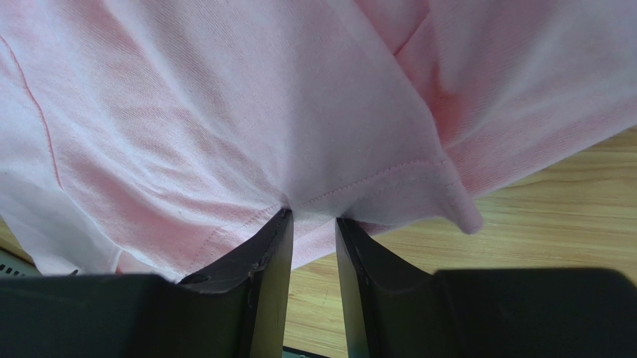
Input: Work out how far pixel column 64, row 167 is from the camera's viewpoint. No need to be exact. Say it as you would aloud.
Output: Sixteen centimetres
Input: From where this photo was taken, how far away is pixel column 271, row 119? No need to be exact. Say it as you would aloud.
Output: Eleven centimetres
Input: Can you tell if pixel column 186, row 216 is more than 10 centimetres away from the camera?
Output: Yes
Input: Depth estimate for pixel column 618, row 44, please. No need to be exact. Say it as you would aloud.
Output: Seven centimetres
Input: What's the z-distance of pixel column 447, row 201 from the camera? No need to be exact. Say it as you would aloud.
Output: Eleven centimetres
Input: Give the 3D distance separating pixel column 64, row 167 and pixel column 447, row 201. No need to be exact. Say it as you would aloud.
Output: Eighteen centimetres
Input: Tell me the distance from the camera to pixel column 69, row 53. No need to be exact. Say it as you would aloud.
Output: Eleven centimetres
